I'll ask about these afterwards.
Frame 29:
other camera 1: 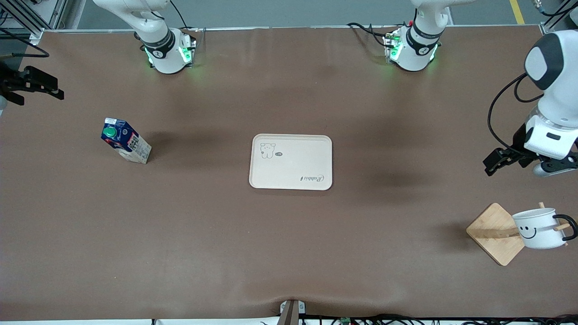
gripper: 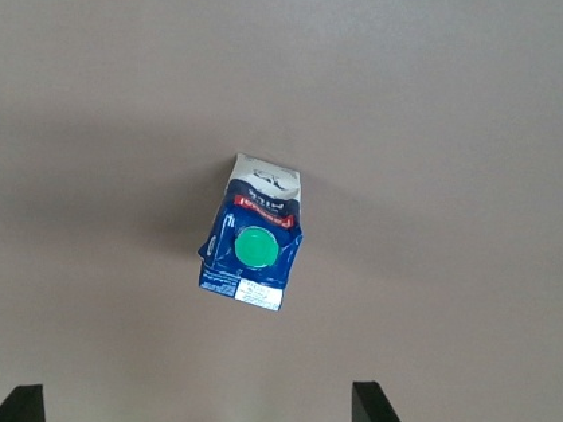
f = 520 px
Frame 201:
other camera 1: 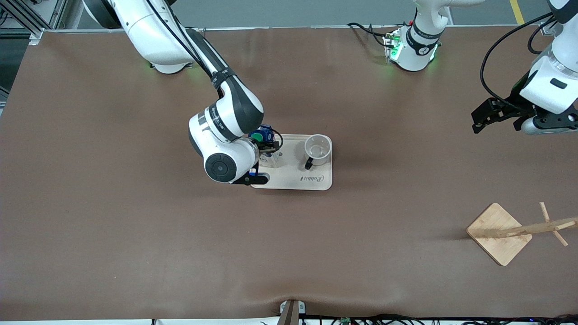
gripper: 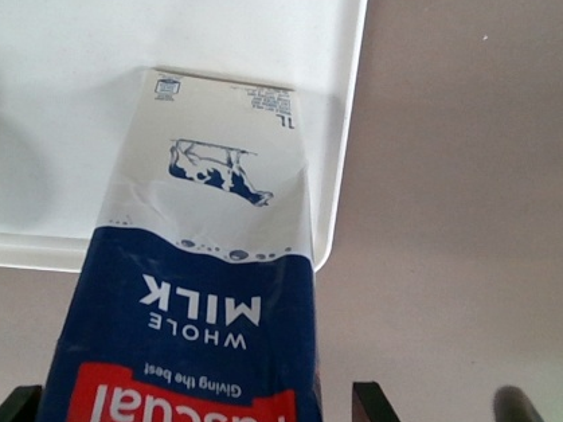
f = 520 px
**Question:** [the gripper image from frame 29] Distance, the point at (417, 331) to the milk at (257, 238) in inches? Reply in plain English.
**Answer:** 13.6 in or so.

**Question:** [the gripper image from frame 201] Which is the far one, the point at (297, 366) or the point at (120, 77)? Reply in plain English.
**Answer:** The point at (120, 77) is more distant.

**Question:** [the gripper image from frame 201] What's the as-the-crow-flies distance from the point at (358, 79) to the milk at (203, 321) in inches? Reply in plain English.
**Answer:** roughly 6.0 in

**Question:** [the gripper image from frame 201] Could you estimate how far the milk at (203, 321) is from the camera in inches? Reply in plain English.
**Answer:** Roughly 5.8 in.

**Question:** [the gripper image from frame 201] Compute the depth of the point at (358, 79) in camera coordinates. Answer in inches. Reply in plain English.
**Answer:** Roughly 9.9 in.

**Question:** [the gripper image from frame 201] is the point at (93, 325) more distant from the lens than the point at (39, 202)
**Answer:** Nope

